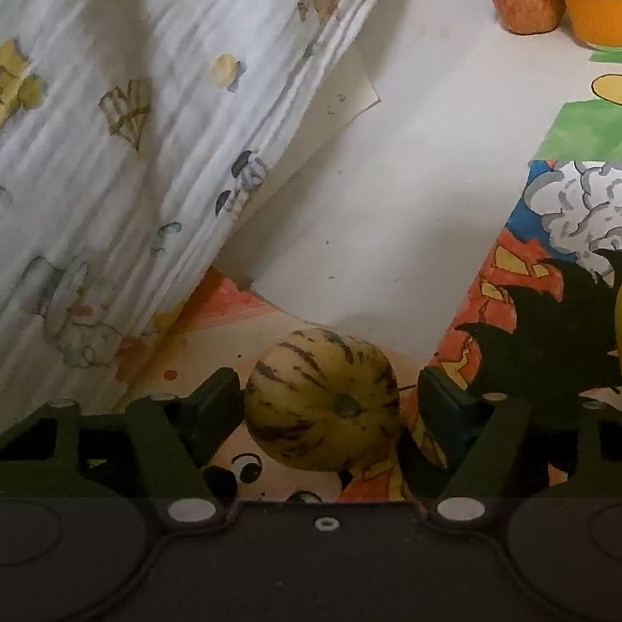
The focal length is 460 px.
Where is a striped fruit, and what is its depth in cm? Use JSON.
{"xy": [320, 397], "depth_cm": 13.6}
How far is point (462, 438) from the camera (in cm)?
9.5
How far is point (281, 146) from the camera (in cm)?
22.7
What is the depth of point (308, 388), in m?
0.136
